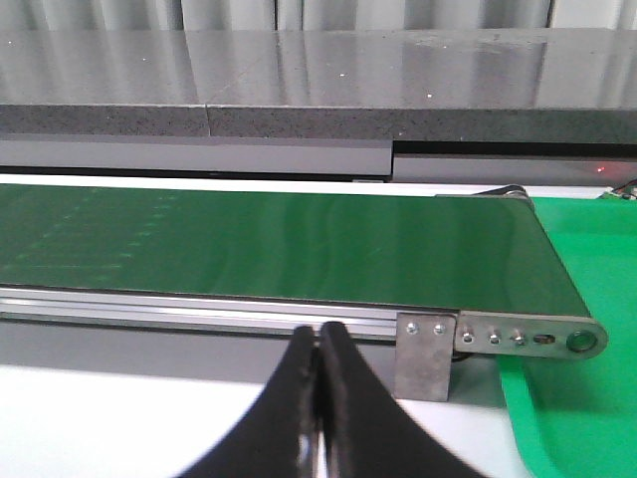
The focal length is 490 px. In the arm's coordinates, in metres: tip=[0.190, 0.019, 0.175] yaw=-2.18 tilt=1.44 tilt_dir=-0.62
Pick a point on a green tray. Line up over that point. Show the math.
Green tray: at (571, 408)
Where the gripper would land: below the picture
Error right in the picture ≈ 0.151 m
Error up in the picture ≈ 0.127 m
Picture right, in the arm's axes = (cos(yaw), sin(yaw)) = (cos(-2.18), sin(-2.18)) = (-0.572, -0.820)
Picture up, in the arm's axes = (-sin(yaw), cos(yaw)) = (0.820, -0.572)
Move = error right × picture right + error up × picture up = 0.151 × (-0.572, -0.820) + 0.127 × (0.820, -0.572) = (0.018, -0.196) m
Target = tip + move = (0.190, 0.019) + (0.018, -0.196) = (0.208, -0.177) m
Distance to move = √(0.018² + (-0.196)²) = 0.197 m
Lined up before moving (within 0.02 m)? 0.197 ≥ 0.02, so no
